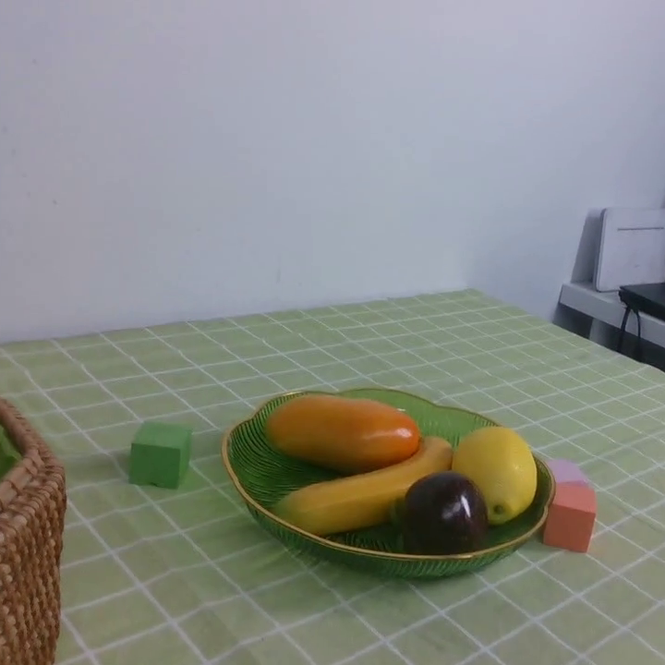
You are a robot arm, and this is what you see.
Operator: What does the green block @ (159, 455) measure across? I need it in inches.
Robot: 1.6in
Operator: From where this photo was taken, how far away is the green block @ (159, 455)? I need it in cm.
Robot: 58.2cm
